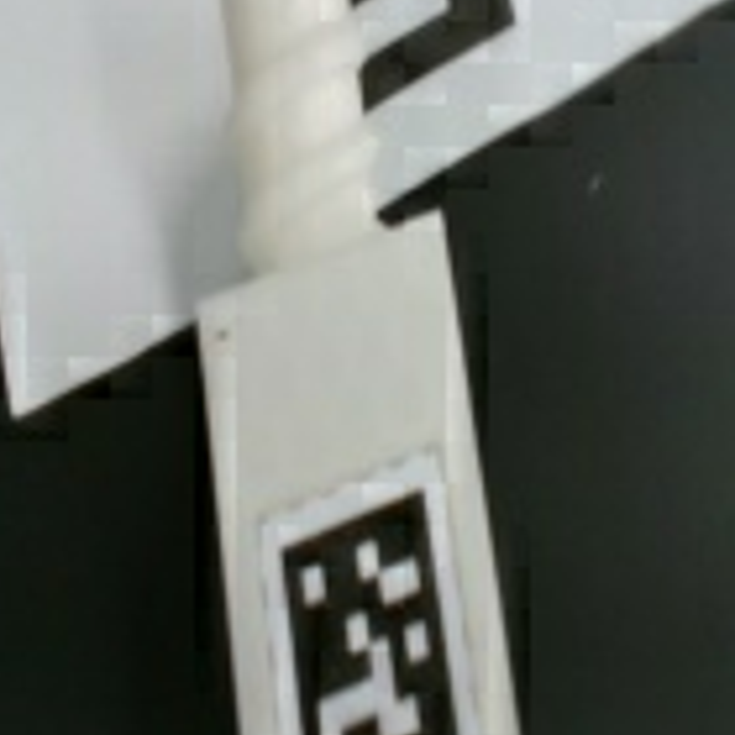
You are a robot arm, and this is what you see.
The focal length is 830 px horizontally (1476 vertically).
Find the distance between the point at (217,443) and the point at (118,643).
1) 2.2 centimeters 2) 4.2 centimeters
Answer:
2
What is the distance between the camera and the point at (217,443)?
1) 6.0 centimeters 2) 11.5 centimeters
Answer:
2
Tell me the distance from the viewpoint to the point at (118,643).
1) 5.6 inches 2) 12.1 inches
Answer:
1
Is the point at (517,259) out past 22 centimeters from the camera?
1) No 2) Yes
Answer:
1
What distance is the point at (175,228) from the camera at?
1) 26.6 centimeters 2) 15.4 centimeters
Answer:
2
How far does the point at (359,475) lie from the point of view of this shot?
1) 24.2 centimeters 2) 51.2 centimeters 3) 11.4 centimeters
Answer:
3
